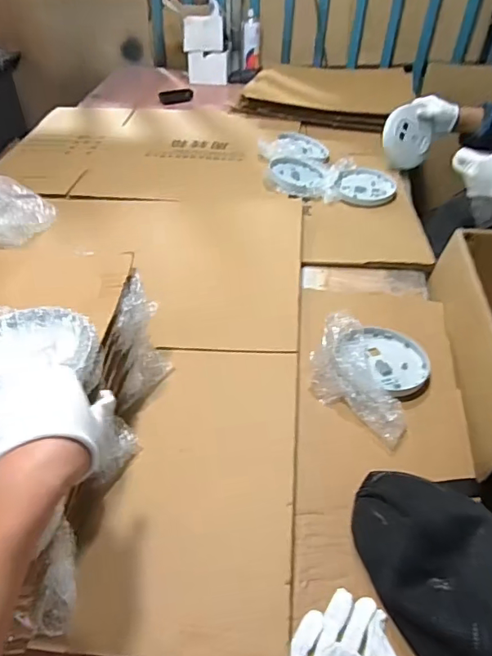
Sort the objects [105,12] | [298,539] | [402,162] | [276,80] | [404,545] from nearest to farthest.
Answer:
1. [404,545]
2. [298,539]
3. [402,162]
4. [276,80]
5. [105,12]

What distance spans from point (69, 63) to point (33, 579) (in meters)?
1.89

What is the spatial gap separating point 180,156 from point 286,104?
14.96 inches

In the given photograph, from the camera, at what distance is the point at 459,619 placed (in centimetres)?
42.3

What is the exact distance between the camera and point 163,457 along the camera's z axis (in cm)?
59.5

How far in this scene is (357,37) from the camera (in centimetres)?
169.9

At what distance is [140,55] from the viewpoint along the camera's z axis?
178.5cm

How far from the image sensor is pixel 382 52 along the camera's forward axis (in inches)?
67.00

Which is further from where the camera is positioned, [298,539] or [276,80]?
[276,80]

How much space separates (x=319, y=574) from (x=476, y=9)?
69.18 inches

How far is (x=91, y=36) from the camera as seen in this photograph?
69.85 inches

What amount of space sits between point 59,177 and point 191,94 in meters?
0.61

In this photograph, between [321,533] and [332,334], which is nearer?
[321,533]

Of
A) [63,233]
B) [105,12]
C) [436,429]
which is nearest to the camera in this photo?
[436,429]

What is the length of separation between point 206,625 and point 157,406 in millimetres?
285

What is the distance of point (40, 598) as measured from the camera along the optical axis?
1.380 feet

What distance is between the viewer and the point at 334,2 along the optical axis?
1656 mm

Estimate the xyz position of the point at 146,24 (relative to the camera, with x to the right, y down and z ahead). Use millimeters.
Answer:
(-336, -1003, 1734)

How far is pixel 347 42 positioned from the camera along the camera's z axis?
170.9 centimetres

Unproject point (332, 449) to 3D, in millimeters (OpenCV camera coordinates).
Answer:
(110, 158, 617)

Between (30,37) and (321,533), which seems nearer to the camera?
(321,533)

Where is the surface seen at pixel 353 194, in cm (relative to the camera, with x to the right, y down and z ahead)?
(23.1, -28.3, 110.9)

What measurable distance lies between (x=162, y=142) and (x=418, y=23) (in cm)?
96.3
